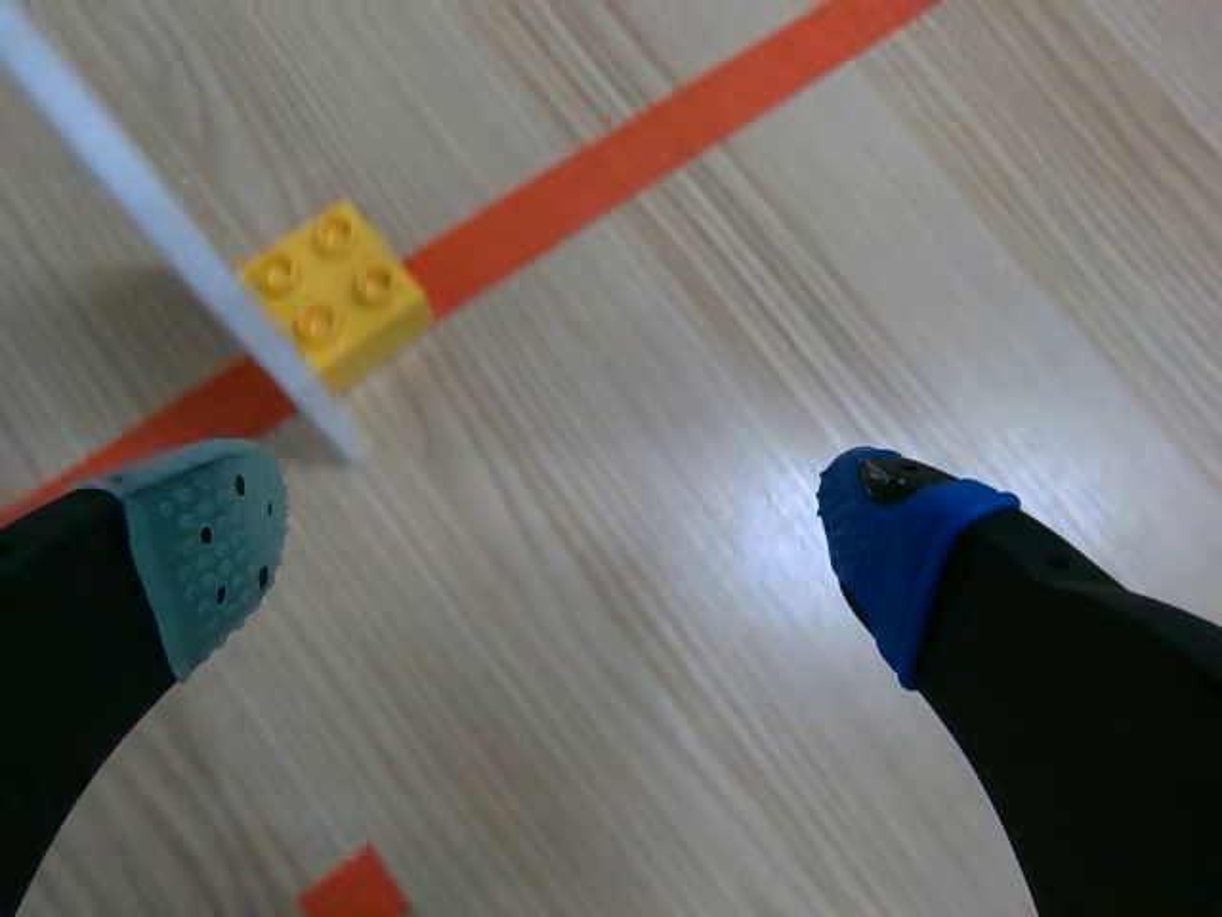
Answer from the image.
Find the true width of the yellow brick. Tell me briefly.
Roughly 3.1 centimetres.

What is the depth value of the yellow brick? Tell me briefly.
Roughly 17.6 centimetres from the viewpoint.

